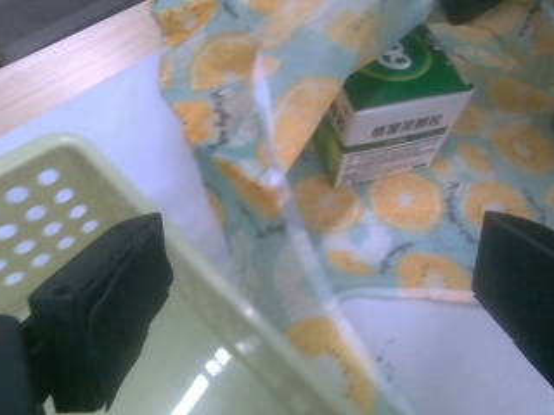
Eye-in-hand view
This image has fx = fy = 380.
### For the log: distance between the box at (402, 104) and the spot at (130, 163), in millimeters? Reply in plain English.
Just about 186 millimeters.

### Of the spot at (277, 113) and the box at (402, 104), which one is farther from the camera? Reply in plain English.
Farther: the box at (402, 104)

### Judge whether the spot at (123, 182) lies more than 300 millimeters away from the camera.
no

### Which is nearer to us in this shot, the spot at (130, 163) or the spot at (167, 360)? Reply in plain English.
The spot at (167, 360) is closest.

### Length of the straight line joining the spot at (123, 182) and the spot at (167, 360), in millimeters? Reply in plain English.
Best guess: 101 millimeters.

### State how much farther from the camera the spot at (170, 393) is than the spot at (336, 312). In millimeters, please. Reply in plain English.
The spot at (170, 393) is farther by 33 millimeters.

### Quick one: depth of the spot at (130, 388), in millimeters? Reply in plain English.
About 194 millimeters from the camera.

